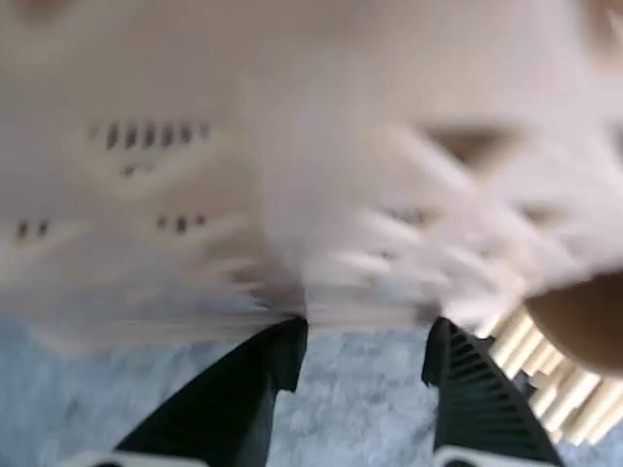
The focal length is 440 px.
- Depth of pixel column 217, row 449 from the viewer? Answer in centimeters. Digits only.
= 8.0
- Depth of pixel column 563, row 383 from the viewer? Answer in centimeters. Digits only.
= 14.7
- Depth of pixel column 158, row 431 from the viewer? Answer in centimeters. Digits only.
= 8.0
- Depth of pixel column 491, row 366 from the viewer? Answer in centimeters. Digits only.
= 10.0
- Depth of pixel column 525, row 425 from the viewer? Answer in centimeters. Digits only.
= 8.2
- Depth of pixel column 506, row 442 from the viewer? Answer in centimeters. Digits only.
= 7.9
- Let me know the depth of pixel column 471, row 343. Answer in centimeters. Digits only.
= 10.8
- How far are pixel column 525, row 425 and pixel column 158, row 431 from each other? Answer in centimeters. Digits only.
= 6.8
